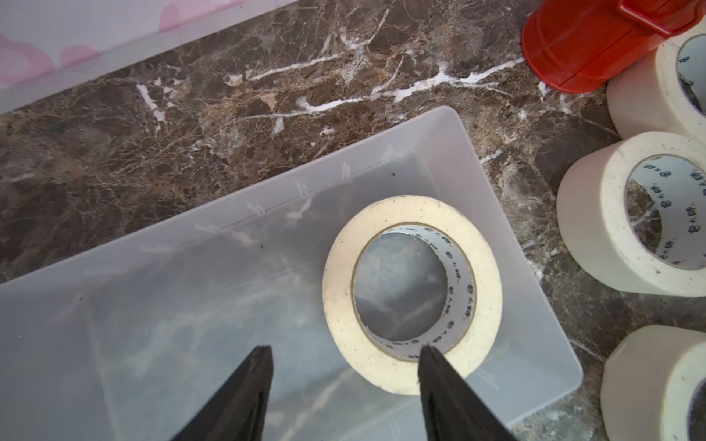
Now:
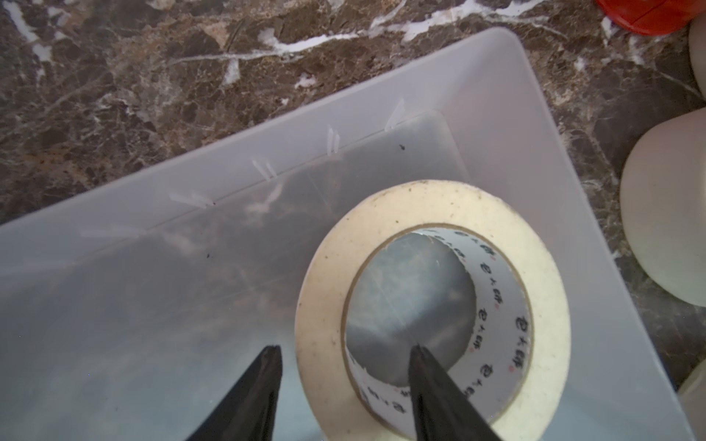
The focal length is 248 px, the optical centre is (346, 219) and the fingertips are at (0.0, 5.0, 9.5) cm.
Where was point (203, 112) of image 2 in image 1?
[259, 152]
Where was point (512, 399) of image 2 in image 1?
[462, 336]
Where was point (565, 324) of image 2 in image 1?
[498, 288]
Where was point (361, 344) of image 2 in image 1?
[365, 310]
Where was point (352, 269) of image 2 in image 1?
[357, 250]
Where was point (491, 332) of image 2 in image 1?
[455, 299]
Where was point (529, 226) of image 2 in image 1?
[472, 224]
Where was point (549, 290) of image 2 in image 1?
[487, 266]
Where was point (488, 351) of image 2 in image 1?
[452, 312]
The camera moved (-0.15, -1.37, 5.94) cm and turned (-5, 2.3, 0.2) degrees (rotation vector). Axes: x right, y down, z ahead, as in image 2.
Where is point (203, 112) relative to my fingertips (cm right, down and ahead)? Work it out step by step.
Same point in image 1: (259, 152)
Lens distortion: small
With the camera's turn undone = (259, 152) rotated by (5, -2.3, -0.2) degrees = (245, 127)
Shift in x = 245 - 203 = 42 px
Pixels from centre = 245 - 346 = -101 px
Depth = (focal length * move right - pixels from centre * move ahead) / shift = (248 * (-0.15) - (-101) * 5.94) / 42 = (-37.2 - (-599.94)) / 42 = 562.74 / 42 = 13.4 cm
Right of the camera ≈ -7.7 cm
Down from the camera ≈ -5.4 cm
Offset = (right, down, depth) - fingertips = (-7.7, -5.4, 13.4) - (0.0, 5.0, 9.5) = (-7.7, -10.4, 3.9) cm
Between the fingers? no
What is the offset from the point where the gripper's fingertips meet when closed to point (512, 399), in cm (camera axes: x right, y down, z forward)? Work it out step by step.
Same point in image 1: (462, 336)
Lens distortion: small
With the camera's turn undone = (462, 336) rotated by (5, -2.3, -0.2) degrees = (447, 308)
Shift in y = 308 - 399 = -91 px
Pixels from centre = 308 - 219 = 89 px
Depth = (focal length * move down - pixels from centre * move ahead) / shift = (248 * (-1.37) - 89 * 5.94) / (-91) = (-339.76 - 528.66) / (-91) = -868.42 / (-91) = 9.5 cm
Right of the camera ≈ 6.4 cm
Down from the camera ≈ 6.5 cm
Offset = (right, down, depth) - fingertips = (6.4, 6.5, 9.5) - (0.0, 5.0, 9.5) = (6.4, 1.5, 0.0) cm
Between the fingers? no
